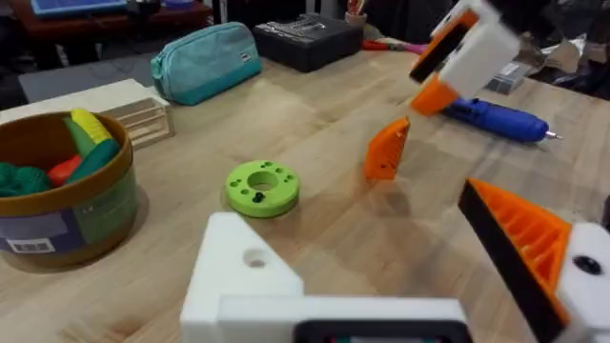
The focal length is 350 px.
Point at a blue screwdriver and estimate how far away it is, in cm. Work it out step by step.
Pixel: (500, 118)
Edge pixels: (492, 133), (500, 104)
Apparent size = sqrt((500 - 492)^2 + (133 - 104)^2) = 30 px
True size ≈ 4.8 cm
Distance from the camera = focal length * true size / apparent size = 350 * 4.8 / 30 = 56.0 cm
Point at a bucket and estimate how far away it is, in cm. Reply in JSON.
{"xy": [57, 191], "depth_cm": 26.9}
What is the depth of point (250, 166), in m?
0.44
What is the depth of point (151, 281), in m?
0.32
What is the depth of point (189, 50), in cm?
57.8
